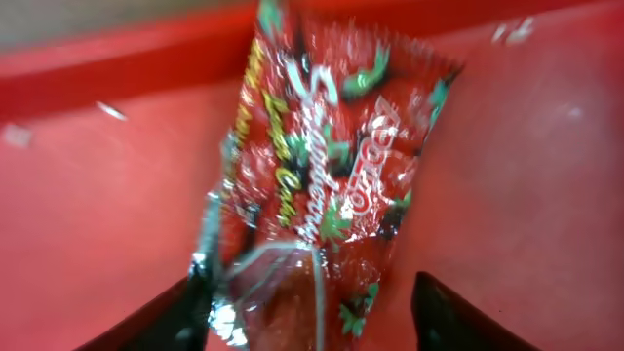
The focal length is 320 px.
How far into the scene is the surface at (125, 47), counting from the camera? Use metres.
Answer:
about 0.08 m
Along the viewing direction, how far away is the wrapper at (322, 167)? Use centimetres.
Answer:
about 9 cm
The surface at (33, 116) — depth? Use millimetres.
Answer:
about 96 mm
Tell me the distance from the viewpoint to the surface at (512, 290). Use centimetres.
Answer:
about 11 cm
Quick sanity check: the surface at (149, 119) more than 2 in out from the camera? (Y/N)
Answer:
Y
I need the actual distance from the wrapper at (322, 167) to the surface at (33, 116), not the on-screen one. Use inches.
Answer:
about 4 in
